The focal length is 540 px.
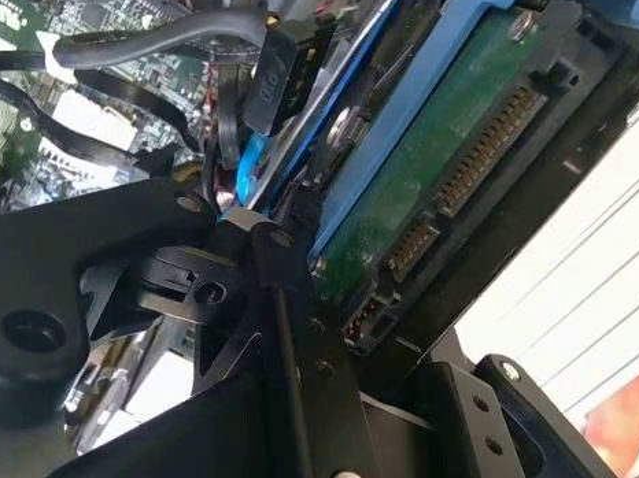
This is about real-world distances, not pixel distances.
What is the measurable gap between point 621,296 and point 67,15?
410 millimetres

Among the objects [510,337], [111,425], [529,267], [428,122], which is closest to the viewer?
[428,122]

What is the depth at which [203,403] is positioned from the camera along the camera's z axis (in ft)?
0.245

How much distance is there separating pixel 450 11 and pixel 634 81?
0.047 meters

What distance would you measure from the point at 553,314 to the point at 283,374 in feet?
1.252

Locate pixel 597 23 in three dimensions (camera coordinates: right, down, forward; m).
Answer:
(0.042, -0.032, 0.082)

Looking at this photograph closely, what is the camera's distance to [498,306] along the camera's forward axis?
40.8 centimetres

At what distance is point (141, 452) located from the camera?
6.3 centimetres

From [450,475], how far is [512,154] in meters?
0.053

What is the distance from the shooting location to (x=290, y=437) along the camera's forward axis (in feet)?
0.225

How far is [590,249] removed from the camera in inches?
15.08

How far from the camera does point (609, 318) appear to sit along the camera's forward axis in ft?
1.355

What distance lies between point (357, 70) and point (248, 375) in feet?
0.352

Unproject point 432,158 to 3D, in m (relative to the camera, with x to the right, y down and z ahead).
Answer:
(0.021, -0.015, 0.104)

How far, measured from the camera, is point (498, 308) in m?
0.410

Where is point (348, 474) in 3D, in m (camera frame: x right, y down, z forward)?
(0.004, 0.029, 0.065)

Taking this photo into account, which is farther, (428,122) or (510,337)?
(510,337)

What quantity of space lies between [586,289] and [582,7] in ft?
1.185

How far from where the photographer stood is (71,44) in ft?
0.434

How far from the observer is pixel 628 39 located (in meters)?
0.081

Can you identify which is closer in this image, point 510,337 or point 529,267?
point 529,267

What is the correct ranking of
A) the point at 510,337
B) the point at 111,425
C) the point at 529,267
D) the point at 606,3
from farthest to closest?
the point at 510,337
the point at 529,267
the point at 111,425
the point at 606,3

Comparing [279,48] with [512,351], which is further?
[512,351]
